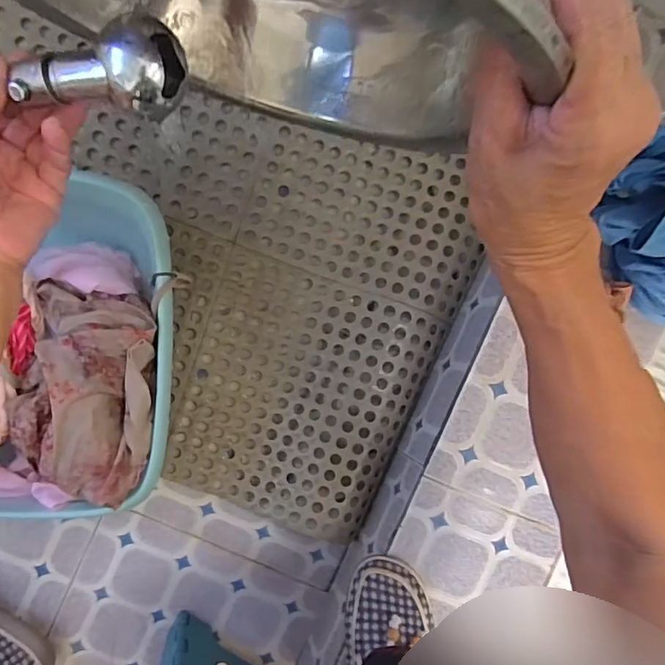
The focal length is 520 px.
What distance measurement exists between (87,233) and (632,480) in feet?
1.794

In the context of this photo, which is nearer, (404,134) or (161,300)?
(404,134)

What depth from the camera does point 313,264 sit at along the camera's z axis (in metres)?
0.621

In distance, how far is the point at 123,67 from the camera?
297 millimetres

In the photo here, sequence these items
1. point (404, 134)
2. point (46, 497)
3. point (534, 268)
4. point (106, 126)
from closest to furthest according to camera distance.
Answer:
point (534, 268) < point (404, 134) < point (46, 497) < point (106, 126)

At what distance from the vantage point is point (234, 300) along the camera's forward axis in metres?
0.609

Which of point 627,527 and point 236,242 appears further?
point 236,242

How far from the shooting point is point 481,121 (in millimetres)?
267

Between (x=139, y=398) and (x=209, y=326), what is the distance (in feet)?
0.515

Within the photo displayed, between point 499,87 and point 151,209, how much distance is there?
31.9cm

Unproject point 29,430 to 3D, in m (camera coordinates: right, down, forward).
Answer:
(-0.270, 0.087, 0.430)

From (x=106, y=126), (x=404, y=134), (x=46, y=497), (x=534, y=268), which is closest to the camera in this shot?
(x=534, y=268)

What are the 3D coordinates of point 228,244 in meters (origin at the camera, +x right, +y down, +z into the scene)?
(-0.122, -0.096, 0.602)

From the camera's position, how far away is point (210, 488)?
0.593 meters

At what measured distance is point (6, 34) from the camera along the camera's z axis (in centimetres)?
56.7

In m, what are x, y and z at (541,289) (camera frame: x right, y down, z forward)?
(0.109, -0.020, 0.298)

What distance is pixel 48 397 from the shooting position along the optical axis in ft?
1.409

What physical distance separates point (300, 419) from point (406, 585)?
213 mm

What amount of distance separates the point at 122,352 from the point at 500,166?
0.338 m

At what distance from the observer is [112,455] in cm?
45.1

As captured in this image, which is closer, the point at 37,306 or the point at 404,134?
the point at 404,134

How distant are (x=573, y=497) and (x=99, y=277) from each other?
0.427 meters

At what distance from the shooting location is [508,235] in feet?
0.948
